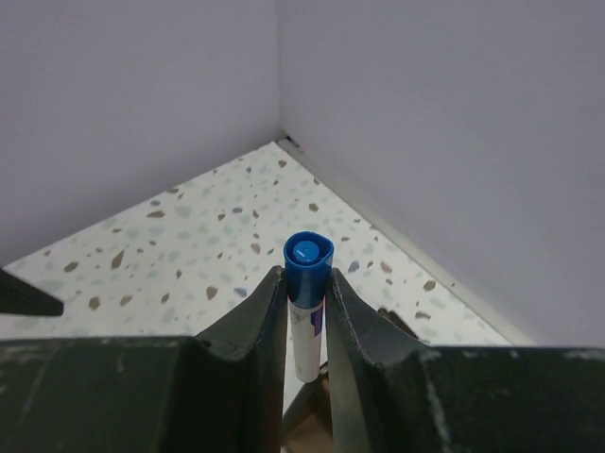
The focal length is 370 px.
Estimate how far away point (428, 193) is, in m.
0.498
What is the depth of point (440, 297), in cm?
48.2
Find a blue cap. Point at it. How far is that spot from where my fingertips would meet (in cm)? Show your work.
Where the fingertips would meet: pixel (306, 277), depth ≈ 14.9 cm
Blue cap: pixel (307, 250), depth ≈ 12.8 cm
Forward = object depth - fingertip depth = 12.8 - 14.9 = -2.1 cm
Right of the fingertips ≈ 0.1 cm
Down from the fingertips ≈ -1.2 cm
Total distance = sqrt(forward^2 + right^2 + down^2) = sqrt((-2.1)^2 + 0.1^2 + (-1.2)^2) = 2.4 cm
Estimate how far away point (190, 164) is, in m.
0.640
